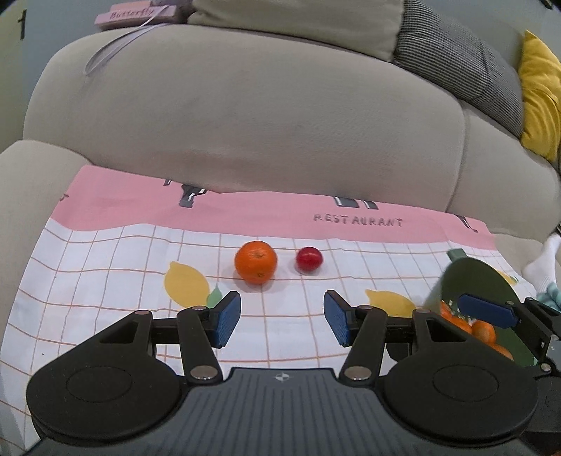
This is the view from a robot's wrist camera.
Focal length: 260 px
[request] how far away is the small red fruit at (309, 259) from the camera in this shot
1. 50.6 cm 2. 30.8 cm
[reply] 2.
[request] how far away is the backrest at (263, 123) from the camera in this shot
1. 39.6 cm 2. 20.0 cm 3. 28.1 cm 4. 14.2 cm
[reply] 1.
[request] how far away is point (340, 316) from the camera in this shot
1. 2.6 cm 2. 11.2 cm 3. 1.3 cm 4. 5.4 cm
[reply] 2.
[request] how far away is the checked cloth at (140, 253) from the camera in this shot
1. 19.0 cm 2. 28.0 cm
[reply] 2.
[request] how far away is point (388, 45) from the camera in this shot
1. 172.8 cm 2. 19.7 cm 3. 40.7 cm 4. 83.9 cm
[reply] 3.
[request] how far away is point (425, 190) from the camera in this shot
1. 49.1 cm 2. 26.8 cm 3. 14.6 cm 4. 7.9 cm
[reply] 1.
